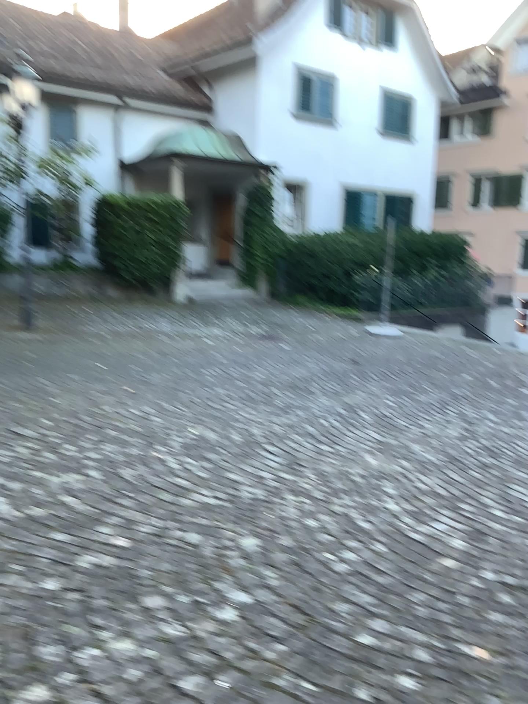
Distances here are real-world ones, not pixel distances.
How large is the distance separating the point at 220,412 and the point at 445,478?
76.6 inches

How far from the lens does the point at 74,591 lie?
224 cm

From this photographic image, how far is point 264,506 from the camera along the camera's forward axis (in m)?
3.21

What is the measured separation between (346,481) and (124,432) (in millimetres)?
1643

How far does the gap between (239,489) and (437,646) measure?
1.53 metres

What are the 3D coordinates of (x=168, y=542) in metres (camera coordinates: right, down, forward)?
(-0.44, 0.91, 2.69)

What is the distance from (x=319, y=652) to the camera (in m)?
2.02

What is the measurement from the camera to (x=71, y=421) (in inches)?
173

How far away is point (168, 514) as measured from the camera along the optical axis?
118 inches

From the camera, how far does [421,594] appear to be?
2.46 metres

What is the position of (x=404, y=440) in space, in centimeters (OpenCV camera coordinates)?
(114, 77, 473)

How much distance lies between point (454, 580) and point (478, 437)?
2512 millimetres

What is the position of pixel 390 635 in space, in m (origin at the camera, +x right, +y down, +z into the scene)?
(0.47, 1.07, 2.15)

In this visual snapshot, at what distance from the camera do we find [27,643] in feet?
6.32

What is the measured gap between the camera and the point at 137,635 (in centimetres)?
201

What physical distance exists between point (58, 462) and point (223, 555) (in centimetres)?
144

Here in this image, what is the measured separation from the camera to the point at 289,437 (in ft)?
14.9

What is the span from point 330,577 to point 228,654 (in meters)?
0.69
